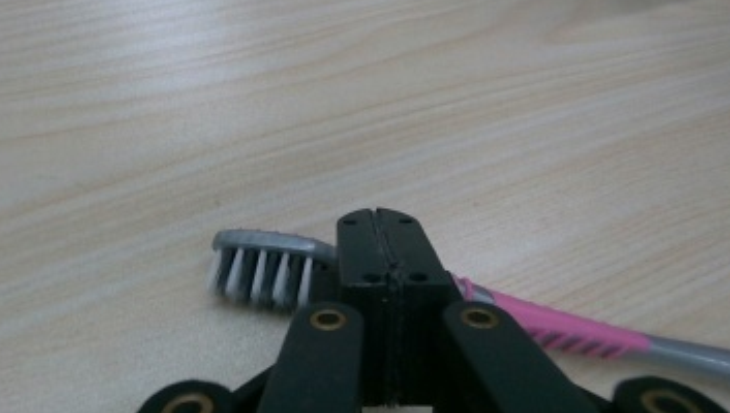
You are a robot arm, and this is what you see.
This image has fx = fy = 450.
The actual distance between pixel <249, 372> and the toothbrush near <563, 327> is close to 7.0cm.
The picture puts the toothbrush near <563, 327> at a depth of 9.4cm.
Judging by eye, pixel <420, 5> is 18.7cm from the camera.
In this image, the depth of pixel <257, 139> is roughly 13.9cm.
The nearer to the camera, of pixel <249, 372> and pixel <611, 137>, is pixel <249, 372>.
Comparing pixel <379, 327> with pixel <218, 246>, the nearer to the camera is pixel <379, 327>.
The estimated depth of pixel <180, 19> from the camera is 16.5cm.
